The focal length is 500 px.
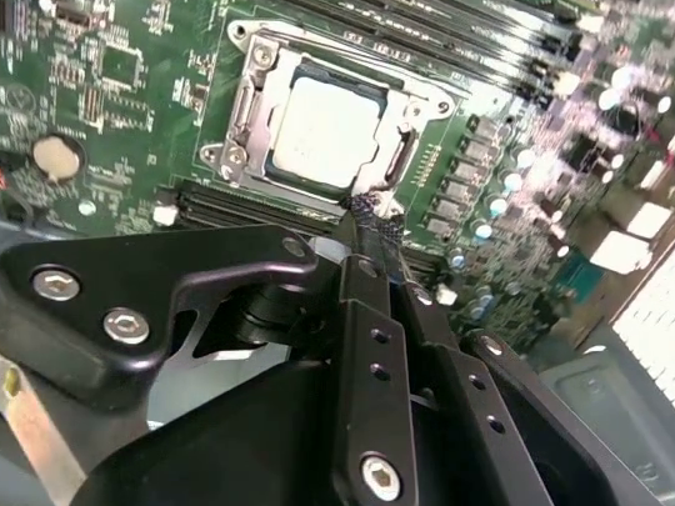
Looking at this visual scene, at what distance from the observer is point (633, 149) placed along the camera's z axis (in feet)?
0.782

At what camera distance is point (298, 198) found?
0.244 meters

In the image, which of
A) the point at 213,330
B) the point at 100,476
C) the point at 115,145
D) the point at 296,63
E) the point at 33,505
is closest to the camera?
the point at 100,476

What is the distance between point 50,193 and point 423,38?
18.9 centimetres

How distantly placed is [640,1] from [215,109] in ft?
0.603

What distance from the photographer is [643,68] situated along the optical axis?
221mm

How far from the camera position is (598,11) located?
7.41 inches

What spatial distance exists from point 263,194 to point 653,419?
0.198 metres

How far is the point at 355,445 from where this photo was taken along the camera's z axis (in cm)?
6.4

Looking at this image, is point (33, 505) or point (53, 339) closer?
point (53, 339)

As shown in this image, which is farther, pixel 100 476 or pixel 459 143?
pixel 459 143

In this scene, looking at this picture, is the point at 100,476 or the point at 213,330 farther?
the point at 213,330

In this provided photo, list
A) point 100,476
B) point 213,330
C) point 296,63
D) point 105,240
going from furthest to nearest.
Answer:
point 296,63 → point 213,330 → point 105,240 → point 100,476

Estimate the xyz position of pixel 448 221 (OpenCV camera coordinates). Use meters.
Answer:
(0.055, -0.016, 0.250)

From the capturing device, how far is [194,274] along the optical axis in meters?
0.087

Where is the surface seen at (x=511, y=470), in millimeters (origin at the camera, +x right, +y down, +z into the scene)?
(26, 32, 73)

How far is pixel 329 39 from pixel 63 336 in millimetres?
178

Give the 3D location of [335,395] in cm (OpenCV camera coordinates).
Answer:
(0.0, 2.2, 7.4)

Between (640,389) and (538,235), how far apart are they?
87 mm

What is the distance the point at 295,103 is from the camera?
0.214m

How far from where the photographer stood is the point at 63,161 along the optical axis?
8.89 inches

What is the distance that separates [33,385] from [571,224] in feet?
0.831

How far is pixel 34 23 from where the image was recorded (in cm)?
20.2
